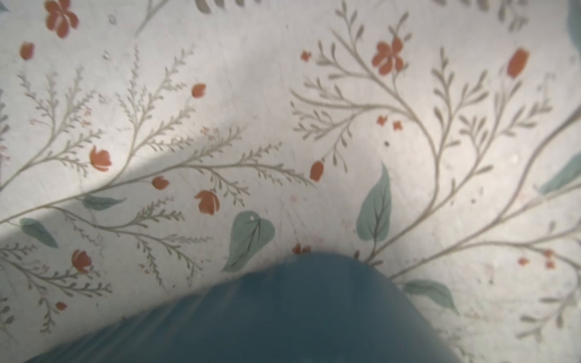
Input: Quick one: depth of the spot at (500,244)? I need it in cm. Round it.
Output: 9 cm
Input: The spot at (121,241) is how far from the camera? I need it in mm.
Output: 107 mm
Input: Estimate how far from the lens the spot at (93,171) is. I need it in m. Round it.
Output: 0.10 m
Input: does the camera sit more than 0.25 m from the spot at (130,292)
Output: no
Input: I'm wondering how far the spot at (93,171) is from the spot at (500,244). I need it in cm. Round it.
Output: 19 cm
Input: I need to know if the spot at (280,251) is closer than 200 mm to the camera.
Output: yes
